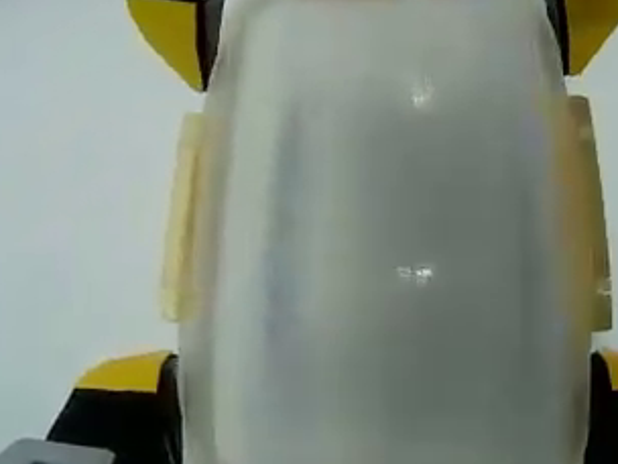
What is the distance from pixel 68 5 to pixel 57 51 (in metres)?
0.051

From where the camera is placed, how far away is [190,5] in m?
0.094

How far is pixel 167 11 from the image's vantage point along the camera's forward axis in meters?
0.097

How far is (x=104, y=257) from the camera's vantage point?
0.217 metres

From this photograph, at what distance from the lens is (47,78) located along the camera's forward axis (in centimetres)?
27.1

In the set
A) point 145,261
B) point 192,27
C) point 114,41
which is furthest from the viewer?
point 114,41

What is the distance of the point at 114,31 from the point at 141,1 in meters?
0.200

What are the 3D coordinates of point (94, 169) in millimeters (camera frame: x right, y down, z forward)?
(-129, -30, 232)

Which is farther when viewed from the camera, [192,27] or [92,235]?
[92,235]

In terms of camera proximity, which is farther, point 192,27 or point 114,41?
point 114,41

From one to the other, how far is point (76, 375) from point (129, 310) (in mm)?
62

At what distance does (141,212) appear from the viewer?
21.4 centimetres

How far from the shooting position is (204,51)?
0.359 feet

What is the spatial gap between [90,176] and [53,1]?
206 millimetres

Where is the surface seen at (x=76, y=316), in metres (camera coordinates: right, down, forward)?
(-0.135, 0.052, 0.218)

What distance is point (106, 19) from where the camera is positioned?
10.28 inches

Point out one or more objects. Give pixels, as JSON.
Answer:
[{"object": "white table", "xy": [11, 112]}, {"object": "clear plastic food container", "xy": [387, 255]}]

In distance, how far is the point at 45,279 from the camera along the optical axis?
0.231 m
